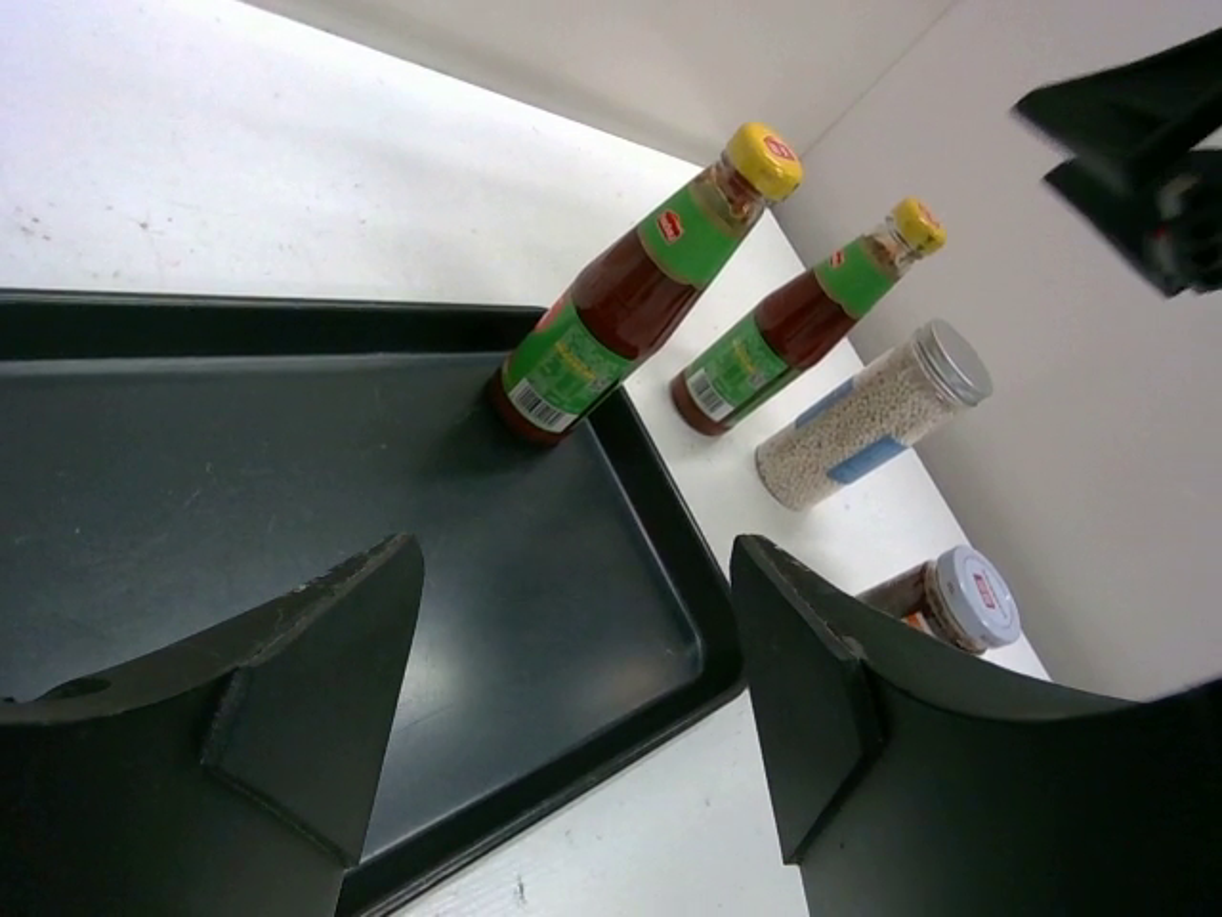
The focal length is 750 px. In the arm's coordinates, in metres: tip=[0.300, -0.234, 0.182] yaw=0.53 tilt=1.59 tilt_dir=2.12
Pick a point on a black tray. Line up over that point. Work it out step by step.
Black tray: pixel (205, 449)
Going straight down, the gripper lands at: (296, 779)
Offset right in the picture ~ -0.068 m
Offset up in the picture ~ 0.112 m
Picture right, in the arm's axes = (cos(yaw), sin(yaw)) = (cos(0.53), sin(0.53)) = (0.863, 0.506)
Picture up, in the arm's axes = (-sin(yaw), cos(yaw)) = (-0.506, 0.863)
Move = offset right * picture right + offset up * picture up = -0.068 * (0.863, 0.506) + 0.112 * (-0.506, 0.863) = (-0.115, 0.062) m
Goal = tip + move = (0.300, -0.234) + (-0.115, 0.062) = (0.185, -0.172) m
Length of the move = sqrt((-0.115)**2 + 0.062**2) = 0.131 m
Lined up before the move (within 0.02 m)? 0.131 >= 0.02, so no
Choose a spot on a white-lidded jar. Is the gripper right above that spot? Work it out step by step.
White-lidded jar: pixel (927, 381)
Going straight down, the gripper lands at: (296, 779)
Offset right in the picture ~ 0.263 m
Offset up in the picture ~ 0.241 m
Picture right, in the arm's axes = (cos(yaw), sin(yaw)) = (cos(0.53), sin(0.53)) = (0.863, 0.506)
Picture up, in the arm's axes = (-sin(yaw), cos(yaw)) = (-0.506, 0.863)
Move = offset right * picture right + offset up * picture up = 0.263 * (0.863, 0.506) + 0.241 * (-0.506, 0.863) = (0.105, 0.341) m
Goal = tip + move = (0.300, -0.234) + (0.105, 0.341) = (0.405, 0.107) m
Length of the move = sqrt(0.105**2 + 0.341**2) = 0.357 m
Lined up (within 0.02 m)? 0.357 >= 0.02, so no
